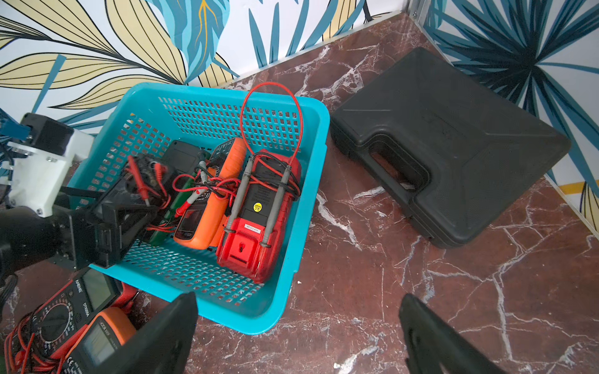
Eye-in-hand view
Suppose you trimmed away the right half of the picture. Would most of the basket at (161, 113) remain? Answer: yes
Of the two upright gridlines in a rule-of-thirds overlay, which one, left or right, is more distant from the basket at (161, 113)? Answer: right
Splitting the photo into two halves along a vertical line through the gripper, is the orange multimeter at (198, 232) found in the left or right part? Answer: left
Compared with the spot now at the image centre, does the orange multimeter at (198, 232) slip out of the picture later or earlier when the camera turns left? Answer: later
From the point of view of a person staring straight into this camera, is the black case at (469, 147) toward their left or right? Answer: left
